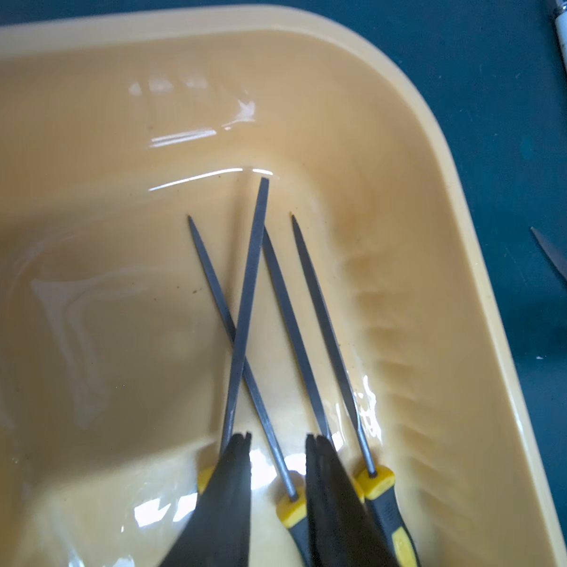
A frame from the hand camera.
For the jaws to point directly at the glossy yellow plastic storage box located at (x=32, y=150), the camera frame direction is up.
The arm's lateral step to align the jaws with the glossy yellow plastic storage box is 7.3 centimetres left.
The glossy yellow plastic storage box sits 9.2 centimetres from the camera.
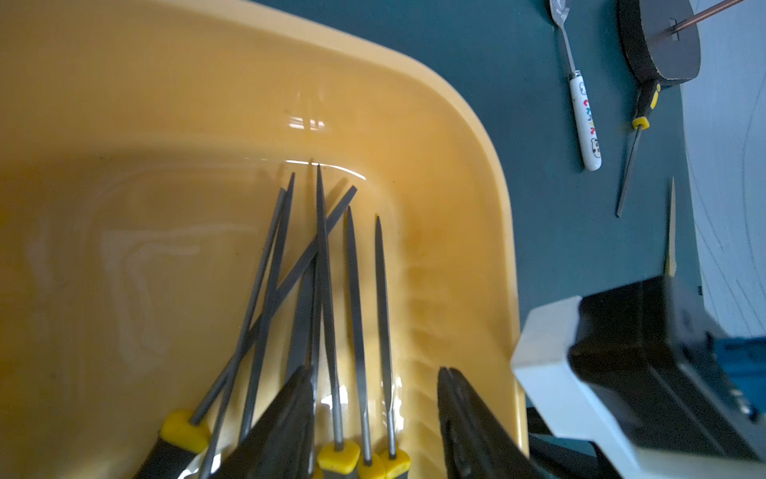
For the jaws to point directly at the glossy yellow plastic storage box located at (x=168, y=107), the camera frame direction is up.
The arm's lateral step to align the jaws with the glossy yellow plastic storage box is 6.8 centimetres left.
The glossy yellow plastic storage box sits 8.5 centimetres from the camera.
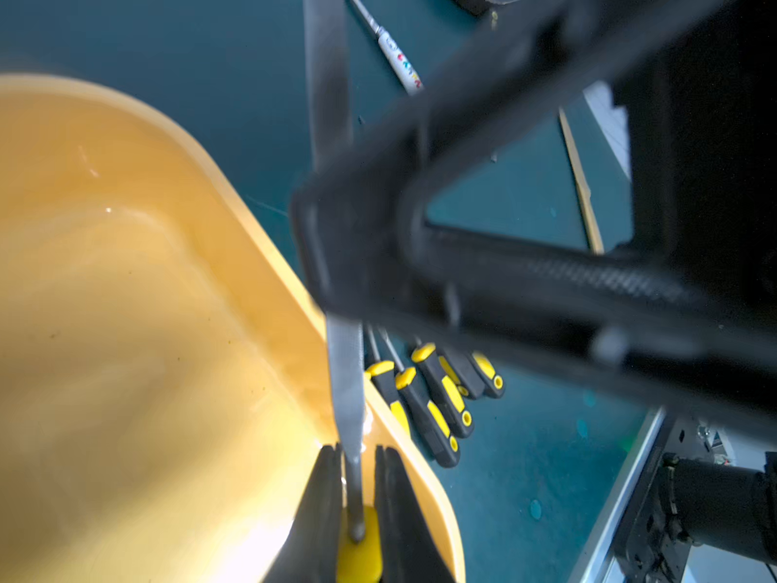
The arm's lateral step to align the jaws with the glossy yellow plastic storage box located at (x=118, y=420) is 10.5 centimetres left.
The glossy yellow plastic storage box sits 14.0 centimetres from the camera.
